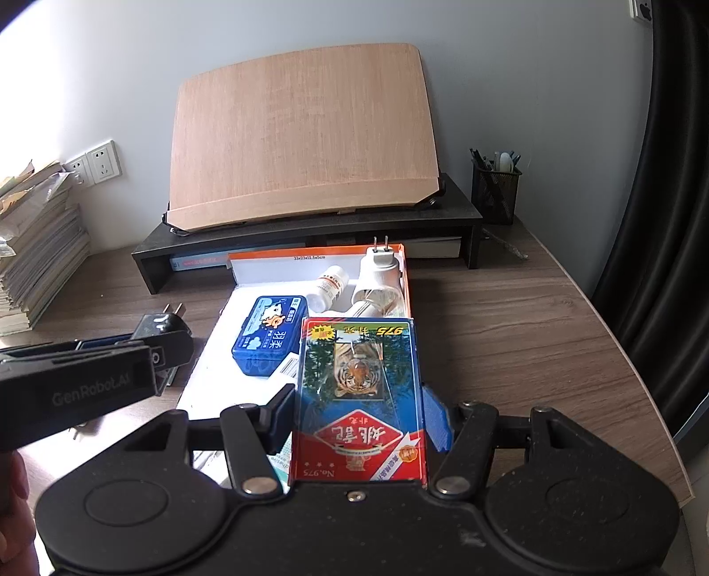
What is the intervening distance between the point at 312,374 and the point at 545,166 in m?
0.627

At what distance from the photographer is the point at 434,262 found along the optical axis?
0.443 metres

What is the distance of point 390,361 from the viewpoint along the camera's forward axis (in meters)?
0.142

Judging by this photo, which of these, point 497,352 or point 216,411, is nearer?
point 216,411

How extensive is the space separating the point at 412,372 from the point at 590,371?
257 millimetres

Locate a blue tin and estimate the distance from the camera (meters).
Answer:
(270, 334), 0.308 meters

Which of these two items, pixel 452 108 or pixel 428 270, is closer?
pixel 428 270

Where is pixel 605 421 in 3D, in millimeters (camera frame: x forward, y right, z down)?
(228, 230, 102)

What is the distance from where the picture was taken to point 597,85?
39.7cm

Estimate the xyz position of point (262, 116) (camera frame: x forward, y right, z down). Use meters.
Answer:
(0.399, -0.133, -0.276)

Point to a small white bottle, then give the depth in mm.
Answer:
(328, 288), 360 mm

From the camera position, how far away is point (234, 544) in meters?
0.041

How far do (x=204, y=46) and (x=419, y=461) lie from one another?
63.9 centimetres

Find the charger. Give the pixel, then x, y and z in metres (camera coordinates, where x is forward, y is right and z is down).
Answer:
(161, 322), at (0.163, -0.109, 0.006)

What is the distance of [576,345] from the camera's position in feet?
0.994

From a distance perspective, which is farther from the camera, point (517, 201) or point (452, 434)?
point (517, 201)

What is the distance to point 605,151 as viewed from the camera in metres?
0.484

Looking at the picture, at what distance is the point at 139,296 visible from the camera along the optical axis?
0.449m

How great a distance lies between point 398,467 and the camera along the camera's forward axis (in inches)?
4.44

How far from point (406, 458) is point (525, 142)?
0.609m
